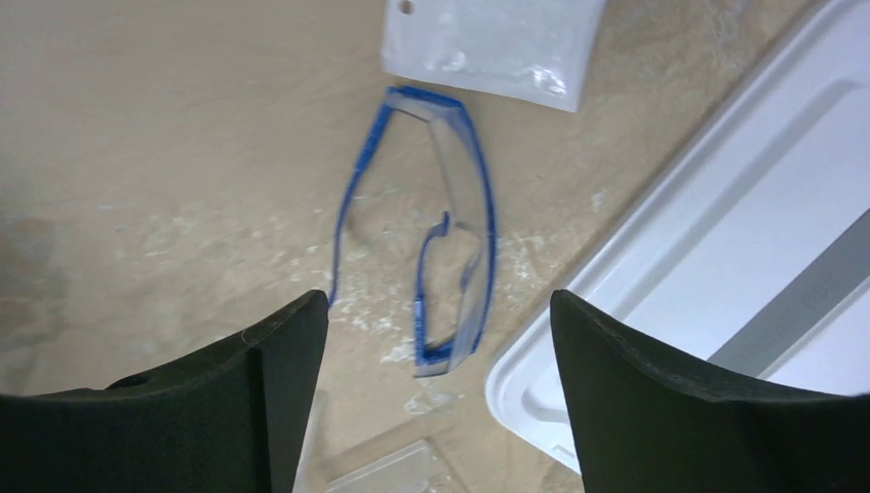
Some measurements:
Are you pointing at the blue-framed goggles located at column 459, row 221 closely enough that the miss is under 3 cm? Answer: no
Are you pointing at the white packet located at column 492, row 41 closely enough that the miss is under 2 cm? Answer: no
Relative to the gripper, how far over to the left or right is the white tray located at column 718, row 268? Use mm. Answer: right 149 mm
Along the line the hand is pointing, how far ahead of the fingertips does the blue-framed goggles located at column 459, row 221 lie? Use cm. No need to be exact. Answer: 8 cm
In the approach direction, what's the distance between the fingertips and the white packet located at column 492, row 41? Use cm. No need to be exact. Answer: 13 cm
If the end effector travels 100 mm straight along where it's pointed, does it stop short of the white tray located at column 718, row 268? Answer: no
